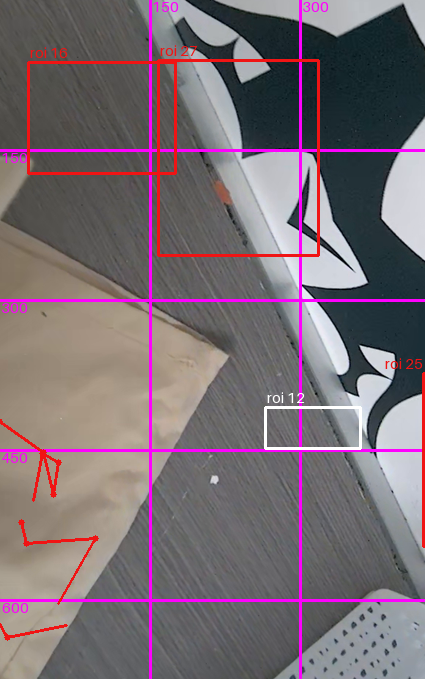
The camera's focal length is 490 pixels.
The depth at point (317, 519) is 19 inches.
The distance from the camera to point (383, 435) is 19 inches.
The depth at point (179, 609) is 17 inches.
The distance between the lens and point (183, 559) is 17 inches.
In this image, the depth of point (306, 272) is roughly 17 inches.
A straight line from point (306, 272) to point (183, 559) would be 10 inches long.
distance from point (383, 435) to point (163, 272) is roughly 10 inches
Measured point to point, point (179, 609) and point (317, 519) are 5 inches apart.
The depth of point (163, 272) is 15 inches.
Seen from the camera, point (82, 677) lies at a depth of 17 inches.
